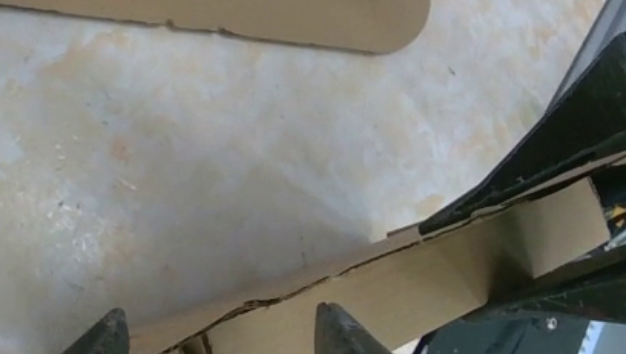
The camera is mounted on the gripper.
Depth comparison of point (388, 186) and point (444, 322): the farther is point (388, 186).
Between point (556, 6) and point (388, 186), the distance is two hundred seventy-three millimetres.
In this photo, of point (457, 279) and point (454, 101), the one closer to the camera is point (457, 279).
Relative to the camera, point (425, 282) sits at a depth of two hundred twenty-three millimetres.
Seen from the camera, point (556, 6) lies at a depth of five hundred ninety-nine millimetres.
The depth at point (181, 308) is three hundred twenty-one millimetres.
